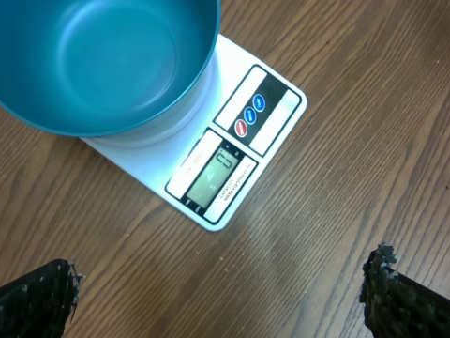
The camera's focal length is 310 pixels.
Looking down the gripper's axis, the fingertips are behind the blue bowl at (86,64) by 20.0 centimetres.
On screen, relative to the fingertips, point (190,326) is lower.
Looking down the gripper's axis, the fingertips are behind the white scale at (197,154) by 17.4 centimetres.
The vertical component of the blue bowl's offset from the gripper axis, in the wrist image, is 3.9 centimetres up.
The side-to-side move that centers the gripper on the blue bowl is 11.5 centimetres to the left.
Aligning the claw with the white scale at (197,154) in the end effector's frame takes 2.1 centimetres to the left and 3.3 centimetres down.
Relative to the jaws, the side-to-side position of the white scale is 2.1 centimetres to the left.
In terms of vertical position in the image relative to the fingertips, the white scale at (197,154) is further up.
